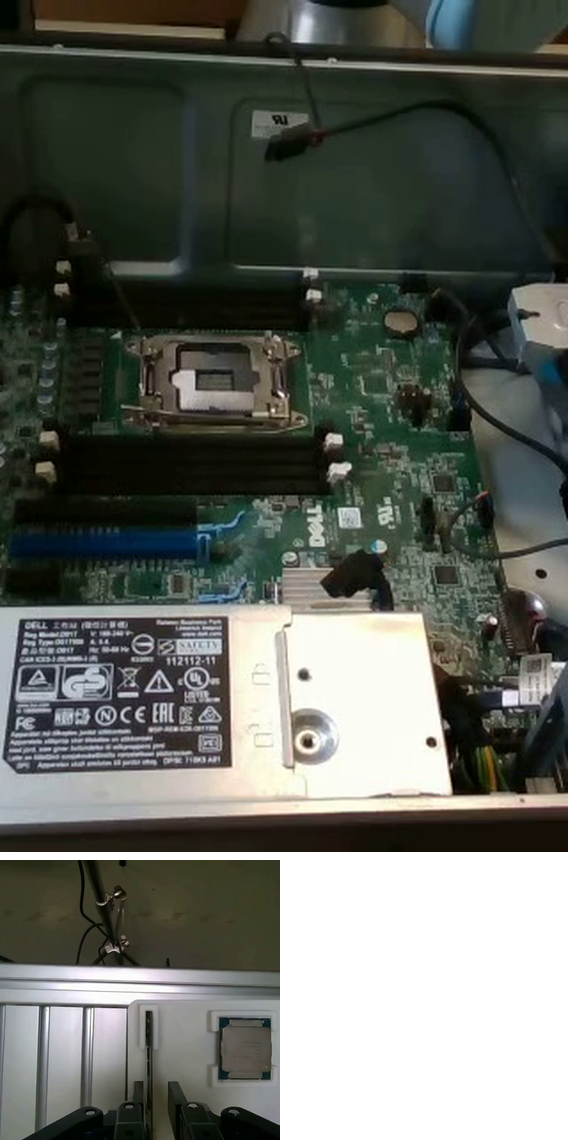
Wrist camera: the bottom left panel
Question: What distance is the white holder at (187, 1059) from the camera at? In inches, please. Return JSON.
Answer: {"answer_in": 7.8}

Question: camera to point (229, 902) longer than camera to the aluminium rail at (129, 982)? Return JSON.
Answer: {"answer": true}

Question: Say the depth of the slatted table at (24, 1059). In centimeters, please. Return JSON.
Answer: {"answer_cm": 20.1}

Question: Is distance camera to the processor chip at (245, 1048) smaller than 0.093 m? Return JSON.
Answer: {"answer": false}

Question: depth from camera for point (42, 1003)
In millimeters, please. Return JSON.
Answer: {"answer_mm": 205}

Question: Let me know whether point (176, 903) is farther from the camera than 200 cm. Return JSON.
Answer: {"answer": false}

